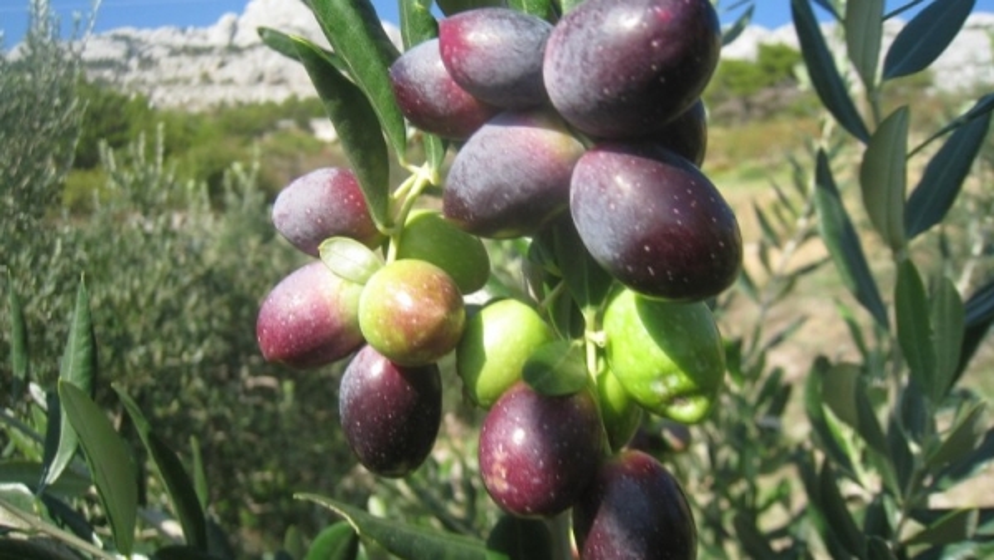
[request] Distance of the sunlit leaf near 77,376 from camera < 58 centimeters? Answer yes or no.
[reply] yes
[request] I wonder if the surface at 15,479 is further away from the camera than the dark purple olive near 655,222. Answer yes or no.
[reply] yes
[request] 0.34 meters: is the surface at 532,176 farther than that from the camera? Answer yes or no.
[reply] no
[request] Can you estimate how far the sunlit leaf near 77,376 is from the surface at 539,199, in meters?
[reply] around 0.116 meters
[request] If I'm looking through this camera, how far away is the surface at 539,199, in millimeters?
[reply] around 203 millimeters
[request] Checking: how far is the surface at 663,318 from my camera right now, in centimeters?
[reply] around 21.0 centimeters
